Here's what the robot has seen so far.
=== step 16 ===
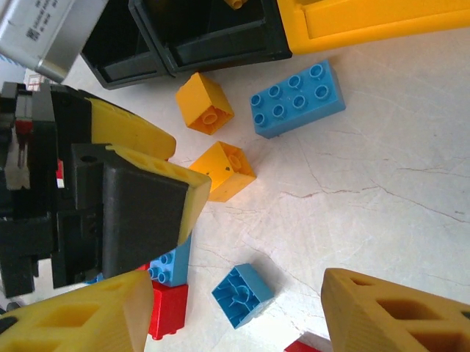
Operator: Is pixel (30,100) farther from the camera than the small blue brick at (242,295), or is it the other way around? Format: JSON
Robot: {"result": "small blue brick at (242,295)"}
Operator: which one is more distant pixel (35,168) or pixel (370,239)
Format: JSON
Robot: {"result": "pixel (370,239)"}
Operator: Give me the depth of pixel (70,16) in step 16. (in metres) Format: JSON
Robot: {"result_m": 0.111}
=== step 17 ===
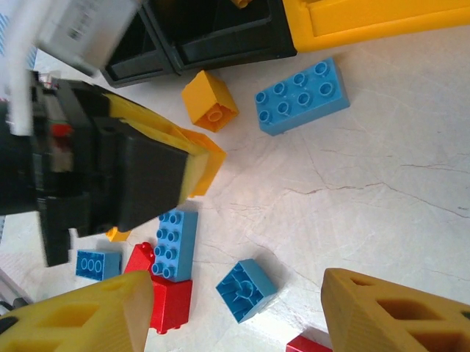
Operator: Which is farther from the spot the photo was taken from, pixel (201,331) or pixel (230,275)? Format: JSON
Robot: {"result": "pixel (201,331)"}
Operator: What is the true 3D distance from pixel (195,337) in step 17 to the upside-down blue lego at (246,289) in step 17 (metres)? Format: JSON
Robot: {"result_m": 0.082}
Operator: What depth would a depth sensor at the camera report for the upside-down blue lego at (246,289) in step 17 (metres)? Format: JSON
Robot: {"result_m": 0.220}
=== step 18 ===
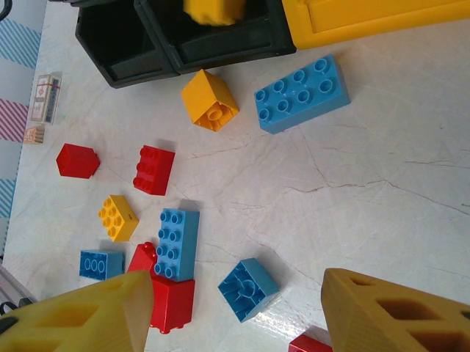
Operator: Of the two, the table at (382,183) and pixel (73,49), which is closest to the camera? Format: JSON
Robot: {"result": "table at (382,183)"}
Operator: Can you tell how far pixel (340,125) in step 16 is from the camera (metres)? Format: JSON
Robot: {"result_m": 0.201}
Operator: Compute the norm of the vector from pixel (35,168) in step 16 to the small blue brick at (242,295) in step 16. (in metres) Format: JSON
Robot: {"result_m": 0.161}
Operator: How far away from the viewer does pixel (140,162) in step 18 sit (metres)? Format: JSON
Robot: {"result_m": 0.306}
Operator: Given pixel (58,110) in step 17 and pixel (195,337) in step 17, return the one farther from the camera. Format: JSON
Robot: {"result": "pixel (195,337) in step 17"}
